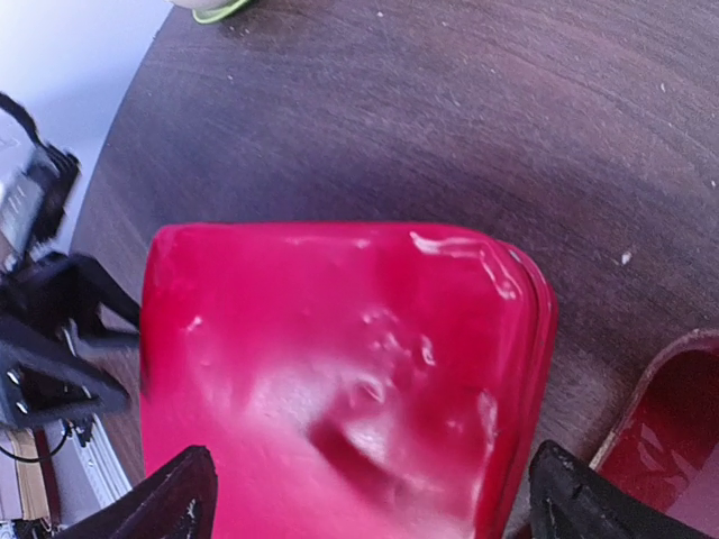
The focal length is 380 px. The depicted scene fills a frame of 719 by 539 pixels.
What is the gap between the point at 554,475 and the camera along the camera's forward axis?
76 mm

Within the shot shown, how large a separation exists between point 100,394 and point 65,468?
22.25 inches

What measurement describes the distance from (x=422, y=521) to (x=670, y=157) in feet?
0.542

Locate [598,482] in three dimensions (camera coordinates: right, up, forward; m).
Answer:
(0.051, -0.047, 0.063)

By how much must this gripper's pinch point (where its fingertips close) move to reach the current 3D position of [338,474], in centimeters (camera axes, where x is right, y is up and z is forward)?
(-1.0, -0.9, 1.3)

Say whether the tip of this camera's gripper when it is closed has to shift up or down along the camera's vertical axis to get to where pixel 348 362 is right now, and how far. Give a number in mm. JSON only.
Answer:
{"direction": "up", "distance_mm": 28}

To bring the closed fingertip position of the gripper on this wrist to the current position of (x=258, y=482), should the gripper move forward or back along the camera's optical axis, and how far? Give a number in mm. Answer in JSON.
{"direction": "forward", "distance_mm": 29}

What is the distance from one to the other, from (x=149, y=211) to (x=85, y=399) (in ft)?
0.705

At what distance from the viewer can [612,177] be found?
134mm

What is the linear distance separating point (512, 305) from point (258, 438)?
0.317 feet

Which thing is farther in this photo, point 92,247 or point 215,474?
point 92,247

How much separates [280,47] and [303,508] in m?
0.289

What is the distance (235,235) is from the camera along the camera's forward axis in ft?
0.447

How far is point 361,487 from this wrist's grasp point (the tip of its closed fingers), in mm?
14

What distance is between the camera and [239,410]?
12.8 centimetres

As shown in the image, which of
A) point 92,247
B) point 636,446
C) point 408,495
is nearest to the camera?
point 408,495

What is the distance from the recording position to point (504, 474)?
0.273 feet

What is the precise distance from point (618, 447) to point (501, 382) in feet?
0.295

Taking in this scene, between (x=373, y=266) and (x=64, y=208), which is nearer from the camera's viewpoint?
(x=373, y=266)

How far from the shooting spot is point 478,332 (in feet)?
0.289

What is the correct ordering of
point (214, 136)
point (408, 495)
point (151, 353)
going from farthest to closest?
point (214, 136)
point (151, 353)
point (408, 495)

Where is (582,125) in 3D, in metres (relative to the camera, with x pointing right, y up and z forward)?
(0.096, 0.063, 0.142)

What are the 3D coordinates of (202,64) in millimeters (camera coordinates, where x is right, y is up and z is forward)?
(-158, 197, 312)

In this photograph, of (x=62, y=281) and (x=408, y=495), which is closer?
(x=408, y=495)

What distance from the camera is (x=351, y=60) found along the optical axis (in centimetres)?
21.4

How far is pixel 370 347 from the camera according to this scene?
0.337ft

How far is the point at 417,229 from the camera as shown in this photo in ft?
0.327
